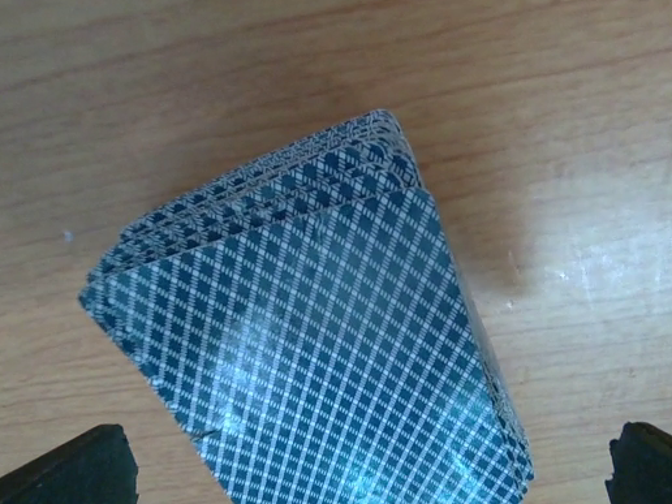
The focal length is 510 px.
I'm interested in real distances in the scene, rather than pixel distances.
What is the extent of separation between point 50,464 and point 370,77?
85 millimetres

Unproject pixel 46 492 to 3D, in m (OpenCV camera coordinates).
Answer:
(-0.041, 0.034, 0.073)

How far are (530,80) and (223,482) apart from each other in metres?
0.103

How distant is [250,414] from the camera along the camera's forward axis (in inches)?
3.97

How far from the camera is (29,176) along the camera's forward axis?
0.112 m

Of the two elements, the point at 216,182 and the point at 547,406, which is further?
the point at 547,406

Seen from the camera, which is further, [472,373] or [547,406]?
[547,406]

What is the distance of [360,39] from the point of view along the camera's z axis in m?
0.096

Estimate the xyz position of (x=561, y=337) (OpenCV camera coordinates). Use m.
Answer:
(0.056, 0.021, 0.122)

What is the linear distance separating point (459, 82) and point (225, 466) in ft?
0.298

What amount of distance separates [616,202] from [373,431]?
7.1 cm

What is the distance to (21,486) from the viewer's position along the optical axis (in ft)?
0.228

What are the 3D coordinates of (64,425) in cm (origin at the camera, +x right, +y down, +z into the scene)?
(-7.6, 4.8, 14.3)

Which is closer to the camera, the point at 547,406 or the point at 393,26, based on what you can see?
the point at 393,26

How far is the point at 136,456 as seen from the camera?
0.483 feet

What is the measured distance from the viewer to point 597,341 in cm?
12.2

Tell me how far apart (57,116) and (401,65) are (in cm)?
6.9

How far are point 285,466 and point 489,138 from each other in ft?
0.262

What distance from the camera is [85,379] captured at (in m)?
0.136

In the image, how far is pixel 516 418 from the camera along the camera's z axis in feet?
0.368

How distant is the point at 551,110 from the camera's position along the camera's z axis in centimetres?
9.9
